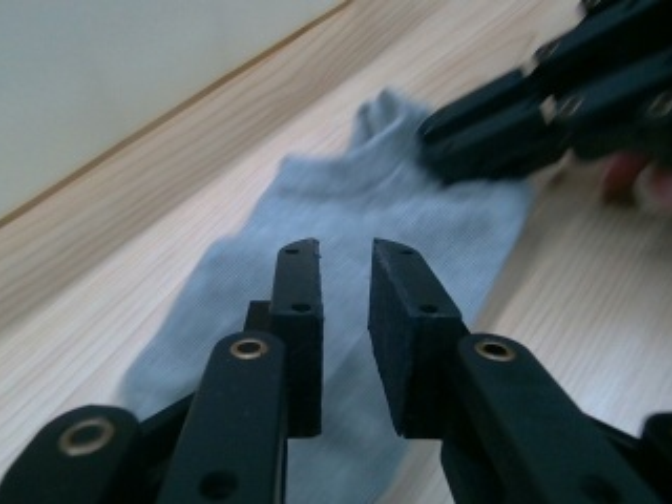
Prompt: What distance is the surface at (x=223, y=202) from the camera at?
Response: ~17.1 cm

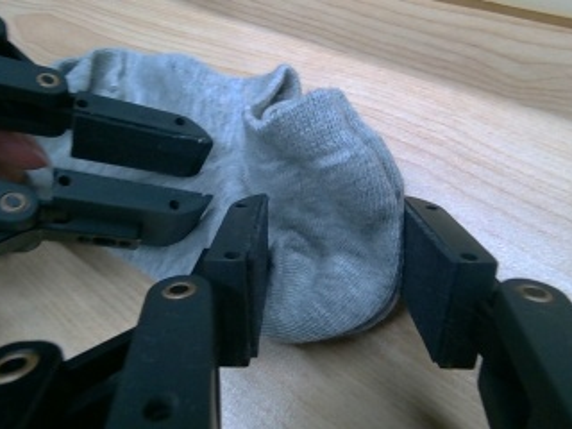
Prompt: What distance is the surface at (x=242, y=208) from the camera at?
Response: ~8.8 cm

